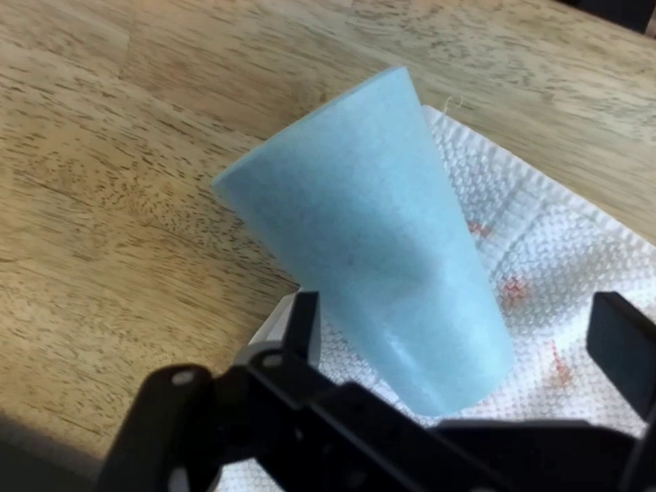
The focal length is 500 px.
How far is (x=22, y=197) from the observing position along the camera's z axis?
287mm

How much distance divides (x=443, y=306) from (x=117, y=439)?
12.8cm

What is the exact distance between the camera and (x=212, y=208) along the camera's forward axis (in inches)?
10.60

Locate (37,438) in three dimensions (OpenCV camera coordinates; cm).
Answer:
(-17.1, 11.3, 30.7)

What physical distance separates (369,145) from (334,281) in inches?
2.06

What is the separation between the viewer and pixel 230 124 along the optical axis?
0.261 meters

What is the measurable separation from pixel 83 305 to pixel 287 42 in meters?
0.182

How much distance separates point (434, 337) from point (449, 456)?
122 mm

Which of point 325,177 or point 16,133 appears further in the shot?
point 16,133

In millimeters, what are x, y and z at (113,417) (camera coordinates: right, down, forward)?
(-123, 99, 297)

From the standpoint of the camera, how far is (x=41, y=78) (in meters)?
0.275

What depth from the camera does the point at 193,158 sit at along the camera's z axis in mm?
267

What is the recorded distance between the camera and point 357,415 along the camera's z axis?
0.089 meters

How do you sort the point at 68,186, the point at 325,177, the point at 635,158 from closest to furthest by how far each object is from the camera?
the point at 325,177 < the point at 635,158 < the point at 68,186

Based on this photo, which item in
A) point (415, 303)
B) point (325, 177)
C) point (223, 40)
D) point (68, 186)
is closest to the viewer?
point (325, 177)

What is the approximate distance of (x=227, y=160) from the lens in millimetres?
264

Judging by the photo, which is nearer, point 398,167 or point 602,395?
point 398,167

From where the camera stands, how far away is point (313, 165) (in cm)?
16.4

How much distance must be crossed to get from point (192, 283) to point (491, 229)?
16.0 centimetres

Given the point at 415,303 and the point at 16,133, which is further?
the point at 16,133

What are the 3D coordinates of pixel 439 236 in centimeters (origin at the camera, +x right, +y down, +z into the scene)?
(4.2, -0.3, 18.4)

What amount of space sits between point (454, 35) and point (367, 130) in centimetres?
10.3

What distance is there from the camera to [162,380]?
4.26 inches
